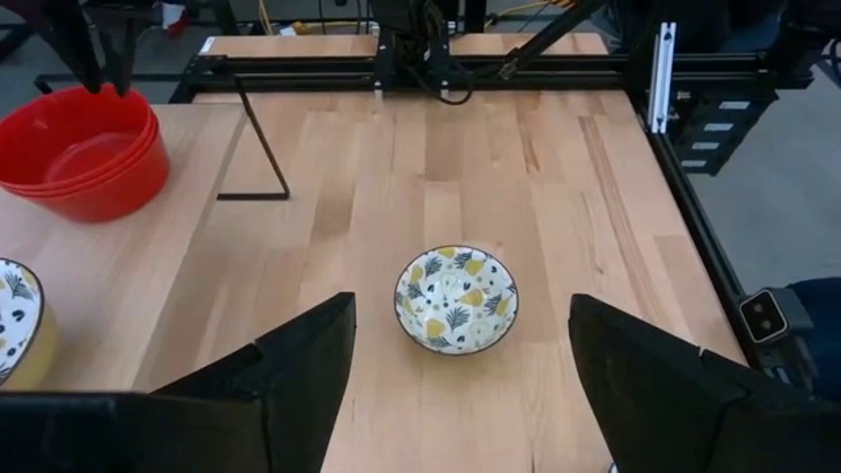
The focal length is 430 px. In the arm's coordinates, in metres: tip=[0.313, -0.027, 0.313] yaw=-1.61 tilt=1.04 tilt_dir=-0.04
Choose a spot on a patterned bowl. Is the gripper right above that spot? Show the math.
Patterned bowl: at (456, 288)
Going straight down, the gripper lands: below the image
Offset right in the image ≈ 0.023 m
Offset up in the image ≈ 0.204 m
Image right, in the arm's axes = (cos(yaw), sin(yaw)) = (cos(-1.61), sin(-1.61)) = (-0.039, -0.999)
Image up, in the arm's axes = (-sin(yaw), cos(yaw)) = (0.999, -0.039)
Move = offset right × image right + offset up × image up = 0.023 × (-0.039, -0.999) + 0.204 × (0.999, -0.039) = (0.203, -0.031) m
Goal = tip + move = (0.313, -0.027) + (0.203, -0.031) = (0.516, -0.058) m
Length of the move = √(0.203² + (-0.031)²) = 0.205 m
Lined up (within 0.02 m)? 0.205 ≥ 0.02, so no
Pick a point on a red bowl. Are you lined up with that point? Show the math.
Red bowl: at (68, 135)
Going straight down, the gripper lands: below the image
Offset right in the image ≈ -0.327 m
Offset up in the image ≈ 0.255 m
Image right, in the arm's axes = (cos(yaw), sin(yaw)) = (cos(-1.61), sin(-1.61)) = (-0.039, -0.999)
Image up, in the arm's axes = (-sin(yaw), cos(yaw)) = (0.999, -0.039)
Move = offset right × image right + offset up × image up = -0.327 × (-0.039, -0.999) + 0.255 × (0.999, -0.039) = (0.267, 0.317) m
Goal = tip + move = (0.313, -0.027) + (0.267, 0.317) = (0.580, 0.290) m
Length of the move = √(0.267² + 0.317²) = 0.414 m
Lined up (within 0.02 m)? 0.414 ≥ 0.02, so no
